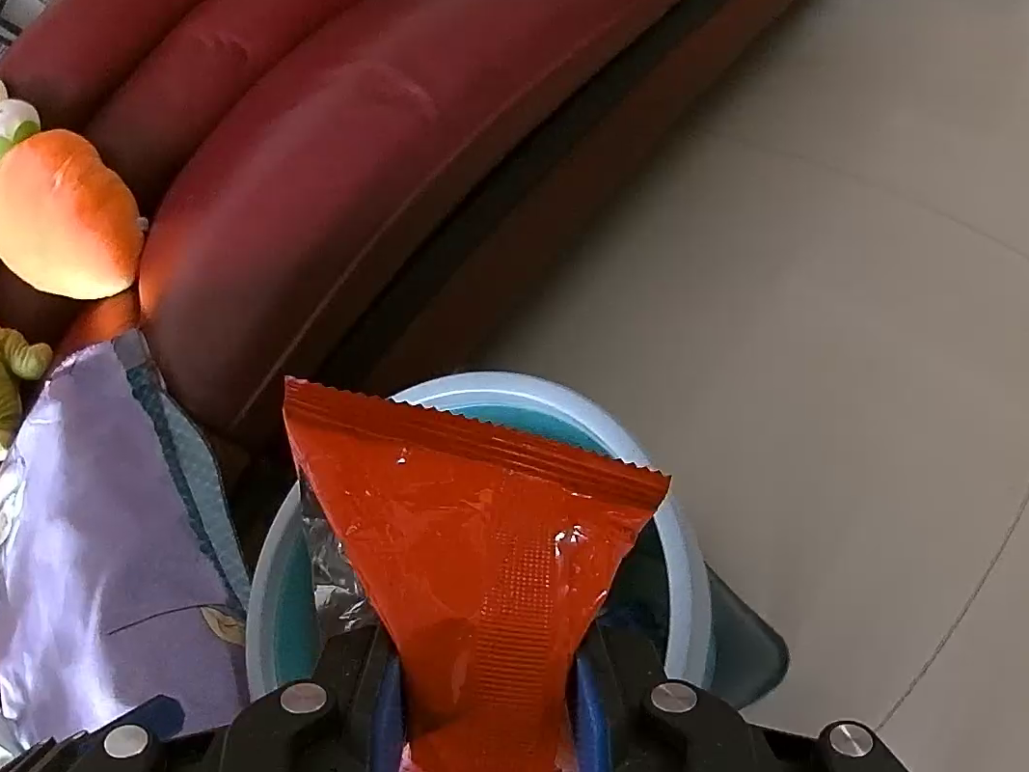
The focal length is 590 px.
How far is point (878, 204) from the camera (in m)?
0.651
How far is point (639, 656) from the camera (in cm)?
9.3
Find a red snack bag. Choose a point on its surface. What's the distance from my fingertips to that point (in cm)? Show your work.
Where the fingertips would meet: pixel (491, 602), depth: about 12.9 cm
Red snack bag: pixel (477, 560), depth: about 10.2 cm
Forward = object depth - fingertip depth = 10.2 - 12.9 = -2.7 cm
Right of the fingertips: about -0.3 cm
Down from the fingertips: about -1.5 cm
Total distance = sqrt(forward^2 + right^2 + down^2) = sqrt((-2.7)^2 + (-0.3)^2 + (-1.5)^2) = 3.1 cm
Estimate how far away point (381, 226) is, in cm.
54.3
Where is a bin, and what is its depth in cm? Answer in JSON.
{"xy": [678, 578], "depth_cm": 20.1}
